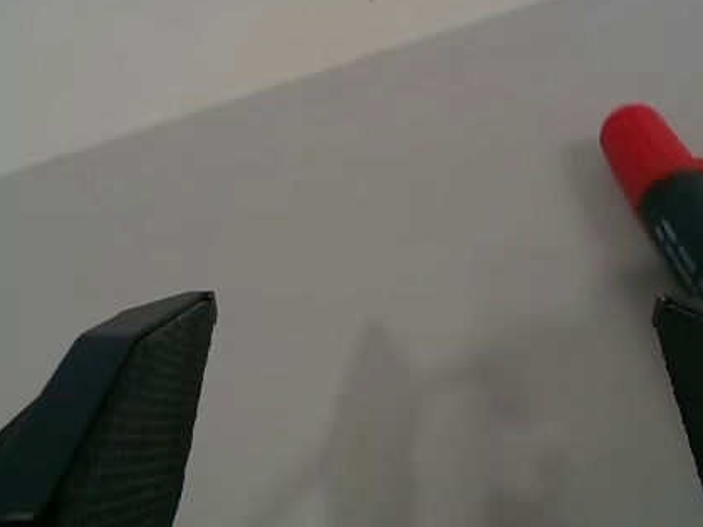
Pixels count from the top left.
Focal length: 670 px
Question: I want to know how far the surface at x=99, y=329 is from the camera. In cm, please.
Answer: 8.1

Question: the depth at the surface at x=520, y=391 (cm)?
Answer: 14.0

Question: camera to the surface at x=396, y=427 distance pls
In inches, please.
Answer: 5.7

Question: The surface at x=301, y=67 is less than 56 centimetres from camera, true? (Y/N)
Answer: Y

